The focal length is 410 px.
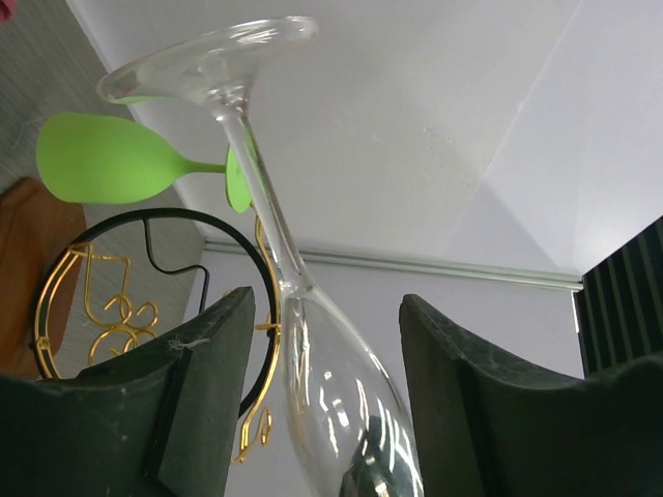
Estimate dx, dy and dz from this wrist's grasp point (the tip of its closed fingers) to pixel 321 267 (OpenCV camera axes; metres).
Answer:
(-0.024, 0.027, 0.882)

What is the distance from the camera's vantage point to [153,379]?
6.7cm

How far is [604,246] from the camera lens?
0.85 meters

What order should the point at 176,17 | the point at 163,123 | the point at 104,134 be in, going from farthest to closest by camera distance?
1. the point at 163,123
2. the point at 176,17
3. the point at 104,134

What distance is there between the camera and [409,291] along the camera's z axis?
0.99m

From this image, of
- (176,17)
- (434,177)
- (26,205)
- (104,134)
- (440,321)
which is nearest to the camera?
(440,321)

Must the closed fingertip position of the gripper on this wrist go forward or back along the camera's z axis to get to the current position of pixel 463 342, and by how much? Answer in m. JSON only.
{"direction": "back", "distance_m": 0.055}

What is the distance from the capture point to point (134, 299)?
686mm

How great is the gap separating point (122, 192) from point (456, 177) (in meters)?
0.55

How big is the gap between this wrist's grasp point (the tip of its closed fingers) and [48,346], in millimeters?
428

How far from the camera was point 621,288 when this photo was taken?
247.6 cm

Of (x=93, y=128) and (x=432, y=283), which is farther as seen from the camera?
(x=432, y=283)

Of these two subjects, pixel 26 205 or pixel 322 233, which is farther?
pixel 322 233

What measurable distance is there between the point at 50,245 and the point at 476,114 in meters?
0.58

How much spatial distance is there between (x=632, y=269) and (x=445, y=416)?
9.730 ft

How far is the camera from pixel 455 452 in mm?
83

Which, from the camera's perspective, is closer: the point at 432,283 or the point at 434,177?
the point at 434,177

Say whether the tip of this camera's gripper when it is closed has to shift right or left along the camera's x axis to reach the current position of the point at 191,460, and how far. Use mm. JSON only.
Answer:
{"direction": "left", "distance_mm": 27}

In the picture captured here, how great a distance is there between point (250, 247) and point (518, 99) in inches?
16.50

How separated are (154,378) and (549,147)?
0.69m

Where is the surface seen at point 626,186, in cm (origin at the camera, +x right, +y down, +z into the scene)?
(50.1, -10.8, 68.5)

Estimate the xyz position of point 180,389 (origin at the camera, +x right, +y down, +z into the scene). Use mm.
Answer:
(-29, 26, 76)

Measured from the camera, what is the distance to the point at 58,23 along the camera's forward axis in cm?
45.8

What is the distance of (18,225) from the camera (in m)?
0.41

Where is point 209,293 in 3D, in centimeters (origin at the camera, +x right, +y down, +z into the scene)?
(-30.1, 10.7, 100.1)

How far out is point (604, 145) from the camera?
0.61 metres

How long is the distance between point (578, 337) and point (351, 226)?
0.59 m
